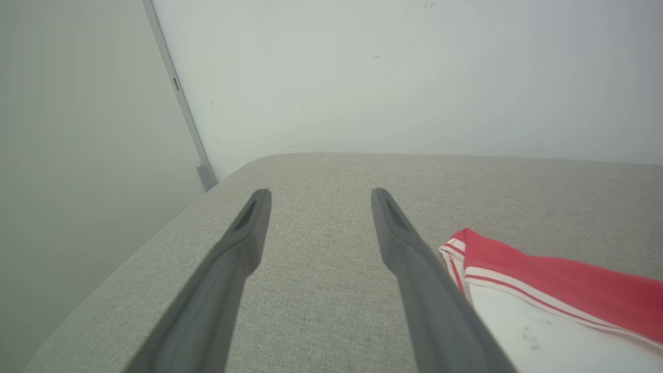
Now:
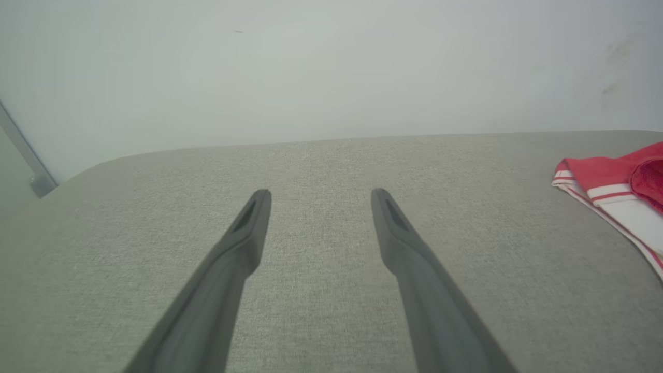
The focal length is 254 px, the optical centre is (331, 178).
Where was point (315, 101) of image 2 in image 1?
[436, 118]
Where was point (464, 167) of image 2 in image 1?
[609, 193]
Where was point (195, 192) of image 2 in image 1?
[350, 186]
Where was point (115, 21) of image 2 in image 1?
[281, 49]
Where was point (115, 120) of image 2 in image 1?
[265, 125]
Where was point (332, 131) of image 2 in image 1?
[448, 147]
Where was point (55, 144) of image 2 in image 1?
[218, 139]
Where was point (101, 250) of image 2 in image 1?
[293, 218]
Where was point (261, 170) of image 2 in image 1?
[400, 175]
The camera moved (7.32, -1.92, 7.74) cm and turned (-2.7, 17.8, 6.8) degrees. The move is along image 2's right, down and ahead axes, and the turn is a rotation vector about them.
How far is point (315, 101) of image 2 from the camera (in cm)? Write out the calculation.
Same point in image 1: (436, 118)
Lens distortion: small
With the camera's turn undone = (436, 118) rotated by (2.7, -17.8, -6.8) degrees = (345, 103)
Parallax in x = 345 - 315 = 30 px
Pixels from centre = 345 - 331 = 14 px
Depth = (focal length * move right - pixels from centre * move ahead) / parallax = (254 * 7.32 - 14 * 7.74) / 30 = (1859.28 - 108.36) / 30 = 1750.92 / 30 = 58.4 cm
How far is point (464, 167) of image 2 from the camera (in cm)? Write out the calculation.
Same point in image 1: (609, 193)
Lens distortion: too large to triangulate
Depth ~ 31.6 cm
